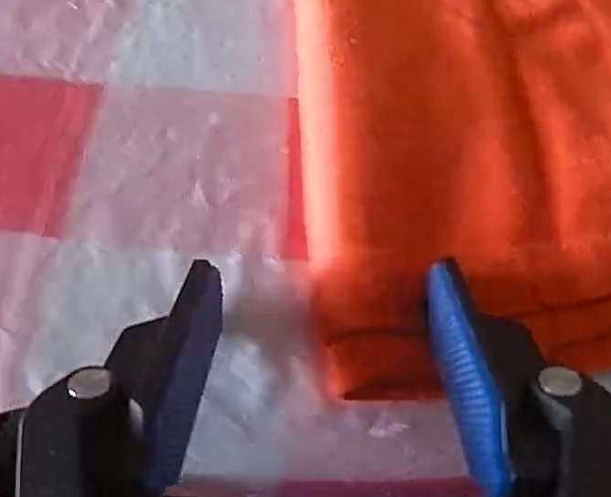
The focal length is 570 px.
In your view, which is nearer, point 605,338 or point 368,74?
point 605,338

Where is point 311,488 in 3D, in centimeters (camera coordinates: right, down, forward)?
(0.1, 5.4, 11.7)

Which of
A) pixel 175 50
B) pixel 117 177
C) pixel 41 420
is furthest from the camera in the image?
pixel 175 50

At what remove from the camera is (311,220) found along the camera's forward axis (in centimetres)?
13.7

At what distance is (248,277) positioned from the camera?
136 mm

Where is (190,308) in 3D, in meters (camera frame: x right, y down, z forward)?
(-0.021, 0.011, 0.101)

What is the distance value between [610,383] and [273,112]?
0.403 feet

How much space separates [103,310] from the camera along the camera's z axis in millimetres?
127

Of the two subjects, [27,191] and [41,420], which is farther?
[27,191]

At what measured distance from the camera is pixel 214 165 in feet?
0.494

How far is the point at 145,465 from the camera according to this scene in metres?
0.071

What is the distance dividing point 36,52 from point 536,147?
161 mm

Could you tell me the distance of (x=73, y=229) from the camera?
0.135 meters

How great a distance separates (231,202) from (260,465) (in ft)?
0.219

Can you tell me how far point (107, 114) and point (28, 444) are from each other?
4.38 inches

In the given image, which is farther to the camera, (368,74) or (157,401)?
(368,74)

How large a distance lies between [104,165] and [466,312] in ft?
0.332

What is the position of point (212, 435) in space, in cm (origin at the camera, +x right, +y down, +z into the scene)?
(-2.0, 4.1, 11.7)

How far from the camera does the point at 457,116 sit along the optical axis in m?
0.153

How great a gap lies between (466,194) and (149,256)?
0.081 metres

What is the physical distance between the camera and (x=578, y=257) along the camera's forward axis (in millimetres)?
129

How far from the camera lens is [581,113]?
0.522 ft

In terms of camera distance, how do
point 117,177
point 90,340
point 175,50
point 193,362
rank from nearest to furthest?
point 193,362 < point 90,340 < point 117,177 < point 175,50
